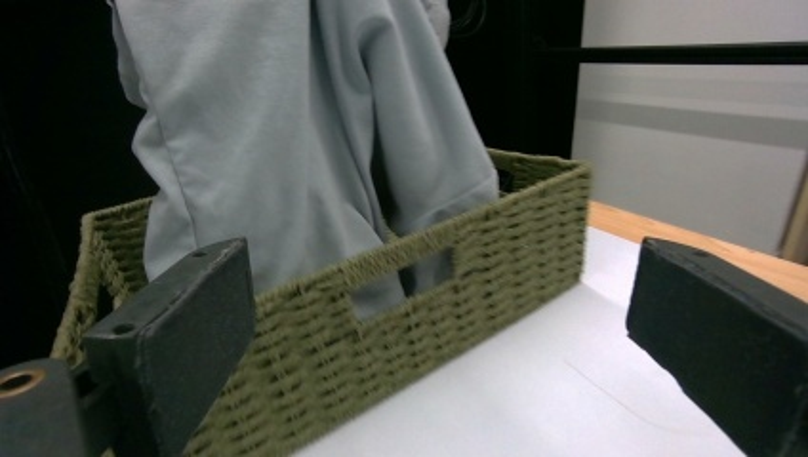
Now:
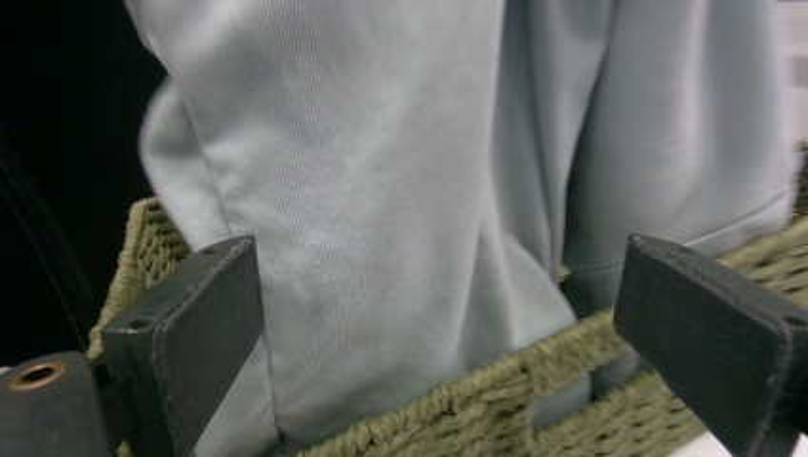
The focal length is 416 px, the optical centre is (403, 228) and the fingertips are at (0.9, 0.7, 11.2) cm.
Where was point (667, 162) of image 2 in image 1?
[416, 156]
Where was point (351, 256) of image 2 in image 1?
[238, 193]
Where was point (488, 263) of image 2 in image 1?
[325, 212]
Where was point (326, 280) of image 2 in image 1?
[226, 206]
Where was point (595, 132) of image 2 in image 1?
[379, 142]
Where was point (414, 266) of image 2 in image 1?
[272, 204]
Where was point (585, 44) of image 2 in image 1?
[360, 95]
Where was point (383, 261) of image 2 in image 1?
[255, 197]
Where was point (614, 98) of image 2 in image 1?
[384, 123]
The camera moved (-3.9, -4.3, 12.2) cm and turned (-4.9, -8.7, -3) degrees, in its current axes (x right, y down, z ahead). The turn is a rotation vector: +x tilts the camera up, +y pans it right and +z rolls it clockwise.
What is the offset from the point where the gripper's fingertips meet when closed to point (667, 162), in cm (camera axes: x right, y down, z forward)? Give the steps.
Same point in image 1: (416, 156)
Lens distortion: small
With the camera's turn undone = (416, 156) rotated by (4.9, 8.7, 3) degrees = (486, 120)
Disparity in x = 486 - 667 = -181 px
Pixels from centre = 486 - 403 = 83 px
Depth = (focal length · move right - pixels from centre · move ahead) / disparity = (416 · (-3.9) - 83 · 12.2) / (-181) = (-1622.4 - 1012.6) / (-181) = -2635 / (-181) = 14.6 cm
Right of the camera = (x - centre x) · depth / focal length = (667 - 403) · 14.6 / 416 = 9.3 cm
Down from the camera = (y - centre y) · depth / focal length = (162 - 228) · 14.6 / 416 = -2.3 cm
Offset = (right, down, depth) - fingertips = (9.3, -2.3, 14.6) - (0.9, 0.7, 11.2) = (8.4, -3.0, 3.4) cm
Would the fingertips close on that exact spot? no
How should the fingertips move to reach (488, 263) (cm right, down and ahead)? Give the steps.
Same point in image 1: (325, 212)
Lens distortion: small
With the camera's turn undone = (325, 212) rotated by (4.9, 8.7, 3) degrees = (391, 174)
Disparity in x = 391 - 488 = -97 px
Pixels from centre = 391 - 403 = -12 px
Depth = (focal length · move right - pixels from centre · move ahead) / disparity = (416 · (-3.9) - (-12) · 12.2) / (-97) = (-1622.4 - (-146.4)) / (-97) = -1476 / (-97) = 15.2 cm
Right of the camera = (x - centre x) · depth / focal length = (488 - 403) · 15.2 / 416 = 3.1 cm
Down from the camera = (y - centre y) · depth / focal length = (263 - 228) · 15.2 / 416 = 1.3 cm
Offset = (right, down, depth) - fingertips = (3.1, 1.3, 15.2) - (0.9, 0.7, 11.2) = (2.2, 0.6, 4.0) cm
Would the fingertips close on that exact spot? no
